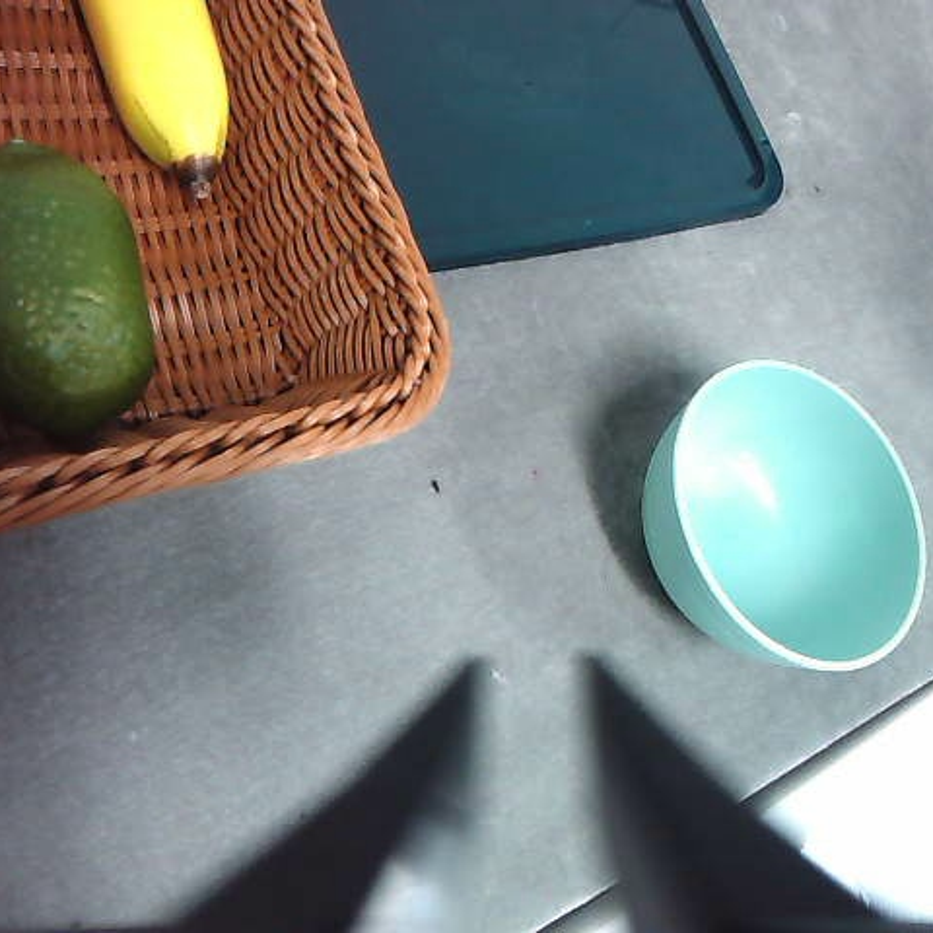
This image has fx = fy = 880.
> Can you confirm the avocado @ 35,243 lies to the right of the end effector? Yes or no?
no
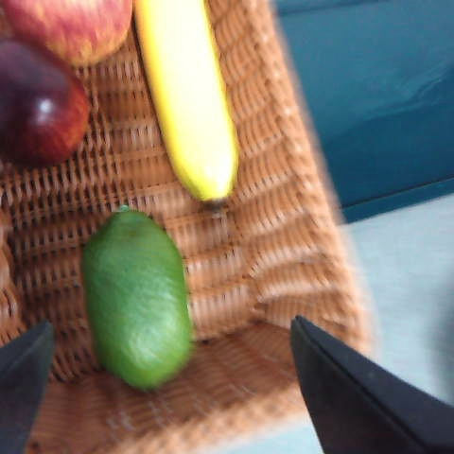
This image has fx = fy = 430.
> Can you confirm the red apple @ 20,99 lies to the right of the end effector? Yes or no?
no
